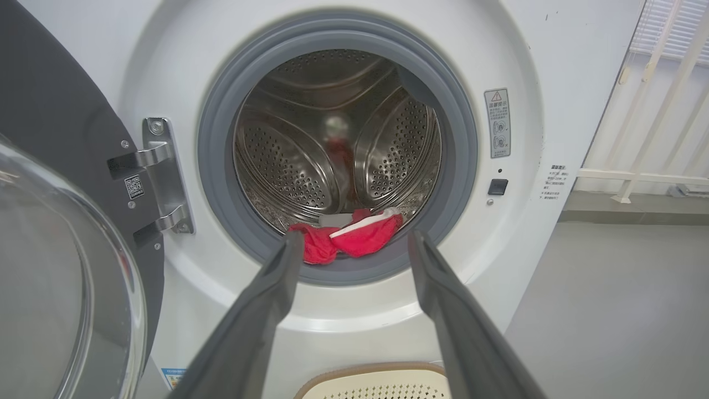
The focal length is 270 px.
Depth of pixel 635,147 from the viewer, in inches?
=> 51.4 in
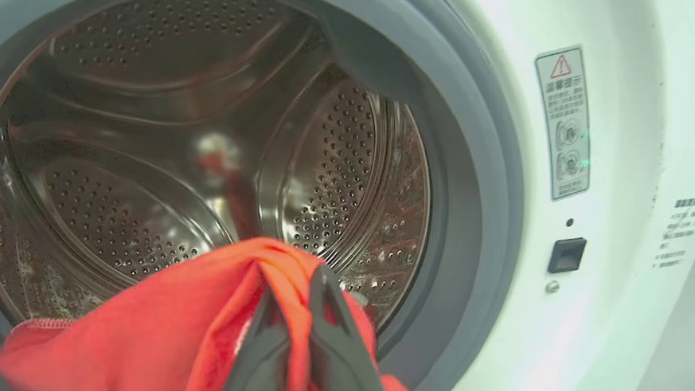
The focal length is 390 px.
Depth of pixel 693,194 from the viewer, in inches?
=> 9.6 in
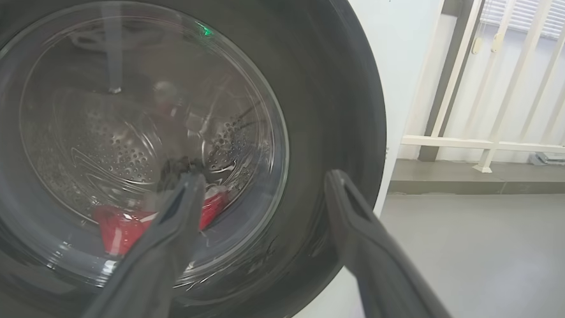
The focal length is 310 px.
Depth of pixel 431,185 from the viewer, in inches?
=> 59.1 in
